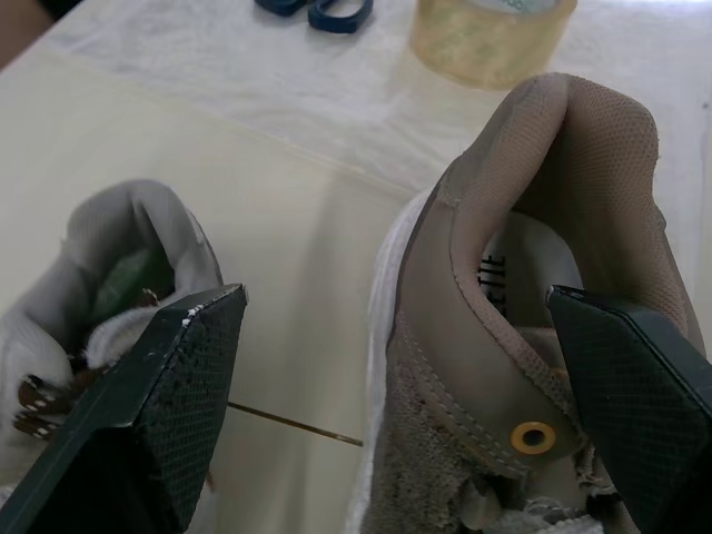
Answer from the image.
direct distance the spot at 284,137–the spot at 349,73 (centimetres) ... 7.0
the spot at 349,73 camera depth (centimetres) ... 27.1
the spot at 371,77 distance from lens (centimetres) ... 27.2
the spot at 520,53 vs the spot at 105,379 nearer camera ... spot at 105,379
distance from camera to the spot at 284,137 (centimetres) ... 23.6
